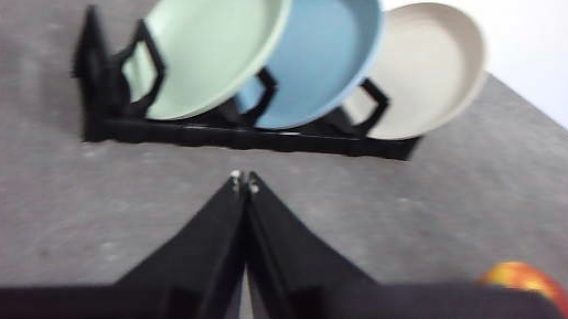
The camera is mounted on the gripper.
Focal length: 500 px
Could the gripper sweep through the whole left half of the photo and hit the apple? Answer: no
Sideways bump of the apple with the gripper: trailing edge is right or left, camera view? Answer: left
